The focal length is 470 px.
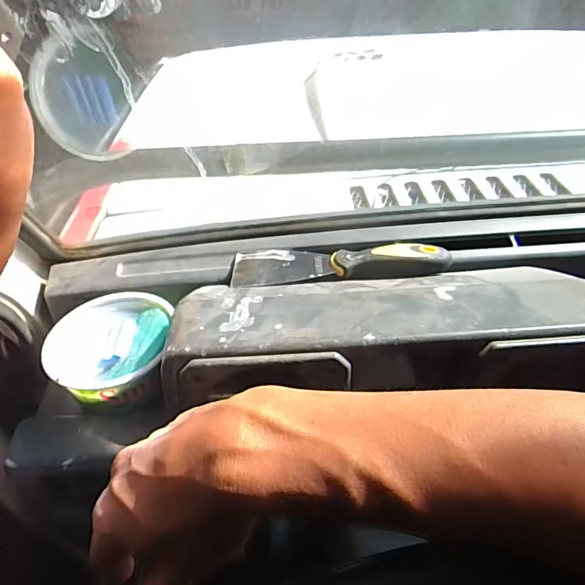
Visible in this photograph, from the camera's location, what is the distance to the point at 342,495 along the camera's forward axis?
0.537ft

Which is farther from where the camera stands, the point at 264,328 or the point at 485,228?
the point at 485,228

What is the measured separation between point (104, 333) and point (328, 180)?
0.41m

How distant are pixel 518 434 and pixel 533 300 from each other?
0.23m

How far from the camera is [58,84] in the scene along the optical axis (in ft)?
1.56

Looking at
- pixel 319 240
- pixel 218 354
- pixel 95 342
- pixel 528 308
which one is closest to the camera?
pixel 218 354

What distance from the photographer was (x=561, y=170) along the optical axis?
0.70 meters

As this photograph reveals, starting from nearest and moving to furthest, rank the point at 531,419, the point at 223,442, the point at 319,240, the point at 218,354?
the point at 531,419 < the point at 223,442 < the point at 218,354 < the point at 319,240

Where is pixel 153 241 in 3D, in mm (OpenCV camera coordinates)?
(-156, -58, 527)

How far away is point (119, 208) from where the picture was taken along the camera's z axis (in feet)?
2.40

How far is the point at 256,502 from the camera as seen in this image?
0.566 feet

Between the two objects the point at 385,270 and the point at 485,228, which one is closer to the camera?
the point at 385,270

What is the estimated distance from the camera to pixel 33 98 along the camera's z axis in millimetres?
458

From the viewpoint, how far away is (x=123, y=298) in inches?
17.89

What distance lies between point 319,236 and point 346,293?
126 millimetres

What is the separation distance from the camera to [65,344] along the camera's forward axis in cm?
41.7

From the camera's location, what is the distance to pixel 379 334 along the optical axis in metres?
0.32

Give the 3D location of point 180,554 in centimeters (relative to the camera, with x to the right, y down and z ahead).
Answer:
(-4.6, 10.7, 19.8)

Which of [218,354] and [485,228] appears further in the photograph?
[485,228]

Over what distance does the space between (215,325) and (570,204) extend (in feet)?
1.46

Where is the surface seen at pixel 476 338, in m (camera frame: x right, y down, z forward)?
(0.124, 0.031, 0.319)

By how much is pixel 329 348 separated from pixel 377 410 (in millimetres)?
136

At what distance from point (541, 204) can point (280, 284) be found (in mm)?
337
